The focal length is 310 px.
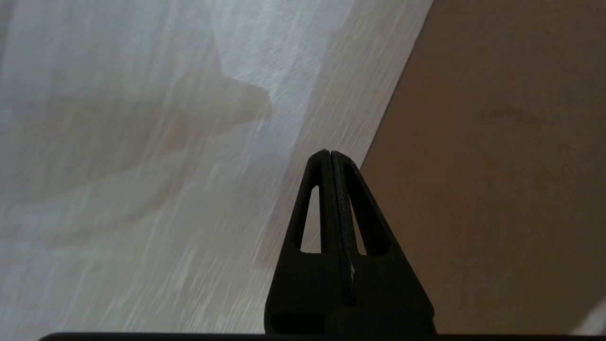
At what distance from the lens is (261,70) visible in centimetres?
13.8

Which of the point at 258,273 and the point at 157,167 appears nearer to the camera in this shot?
the point at 157,167

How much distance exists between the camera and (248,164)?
0.160 metres

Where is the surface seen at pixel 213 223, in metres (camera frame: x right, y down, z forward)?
(-0.049, 0.026, 0.168)

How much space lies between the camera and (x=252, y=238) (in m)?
0.188

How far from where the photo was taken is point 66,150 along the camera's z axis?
0.116 metres

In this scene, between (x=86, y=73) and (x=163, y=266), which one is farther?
(x=163, y=266)

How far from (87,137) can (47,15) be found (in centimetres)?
4.2

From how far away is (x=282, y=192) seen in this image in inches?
7.16

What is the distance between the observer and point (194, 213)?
159mm

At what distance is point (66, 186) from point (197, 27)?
0.082 metres

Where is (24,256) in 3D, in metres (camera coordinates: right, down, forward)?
(-0.116, 0.034, 0.128)

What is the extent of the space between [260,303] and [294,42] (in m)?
0.178

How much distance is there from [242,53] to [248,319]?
0.186m

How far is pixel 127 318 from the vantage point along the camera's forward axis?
17.1 centimetres

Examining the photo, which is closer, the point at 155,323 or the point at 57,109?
the point at 57,109

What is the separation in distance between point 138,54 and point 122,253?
95 mm

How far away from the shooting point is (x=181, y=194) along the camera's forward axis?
0.150 m

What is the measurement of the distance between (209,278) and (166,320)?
0.037 meters

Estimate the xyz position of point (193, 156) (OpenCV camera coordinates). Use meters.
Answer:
(-0.051, -0.009, 0.143)

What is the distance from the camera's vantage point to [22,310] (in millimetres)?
139
